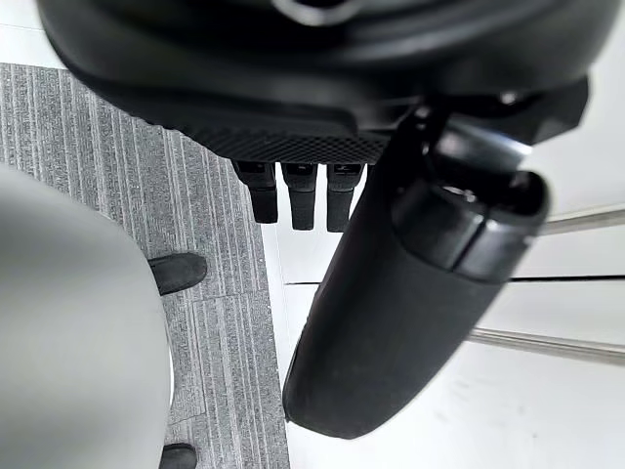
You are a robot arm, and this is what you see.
- Estimate the real-world distance between pixel column 12, row 101 and the grey floor seen at column 98, row 147.
- 142 mm
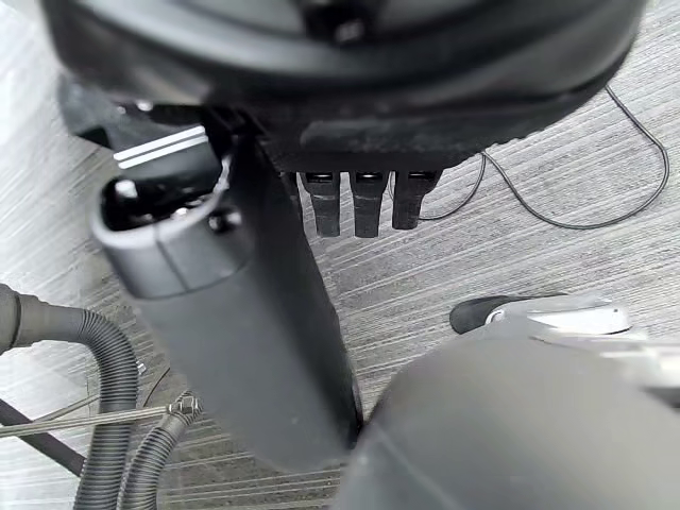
- Estimate the real-world distance between pixel column 290, row 385 and pixel column 54, row 243.
- 1545 mm
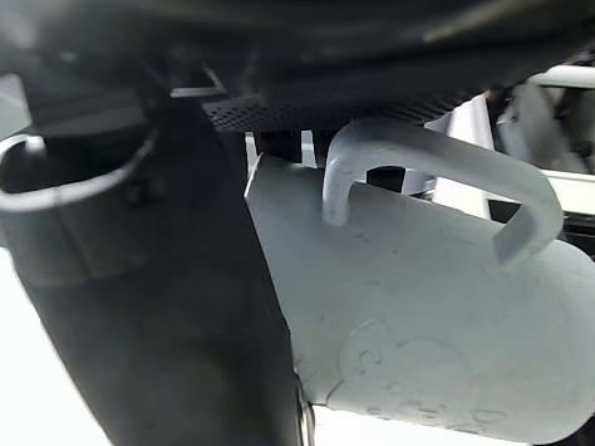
- Estimate the real-world distance between pixel column 522, row 425 and the pale grey cup seen at column 438, row 329.
- 34 mm
